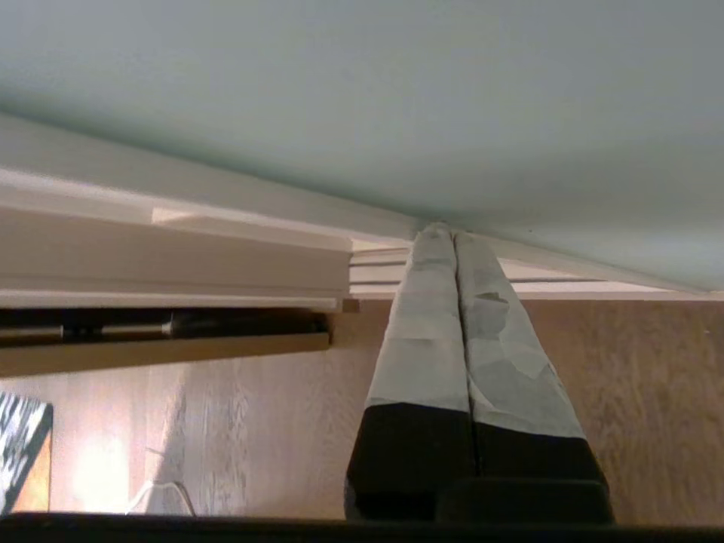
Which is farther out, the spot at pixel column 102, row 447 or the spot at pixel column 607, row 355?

the spot at pixel column 102, row 447

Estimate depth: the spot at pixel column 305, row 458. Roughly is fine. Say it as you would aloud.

four feet

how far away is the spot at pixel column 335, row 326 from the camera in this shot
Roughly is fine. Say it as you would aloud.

four feet

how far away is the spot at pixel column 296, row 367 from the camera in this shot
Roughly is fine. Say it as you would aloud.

four feet

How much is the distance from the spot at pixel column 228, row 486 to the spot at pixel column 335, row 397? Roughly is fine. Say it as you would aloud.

two feet

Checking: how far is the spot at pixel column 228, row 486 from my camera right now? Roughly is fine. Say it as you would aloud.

five feet

